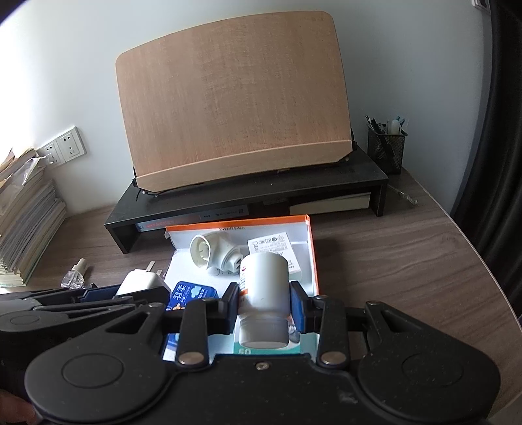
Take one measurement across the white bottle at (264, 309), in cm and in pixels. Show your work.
Actual size ≈ 5.4 cm
Opposite edges: (264, 251), (264, 349)
Size in the image = 349 − 251 = 98 px
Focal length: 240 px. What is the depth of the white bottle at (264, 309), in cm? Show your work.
Depth = focal length × actual size / size in the image = 240 × 5.4 / 98 = 13.2 cm
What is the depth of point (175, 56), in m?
0.310
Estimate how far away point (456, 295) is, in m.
0.248
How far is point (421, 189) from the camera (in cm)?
43.2
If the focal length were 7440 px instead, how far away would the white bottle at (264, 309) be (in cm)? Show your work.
Depth = focal length × actual size / size in the image = 7440 × 5.4 / 98 = 410.0 cm
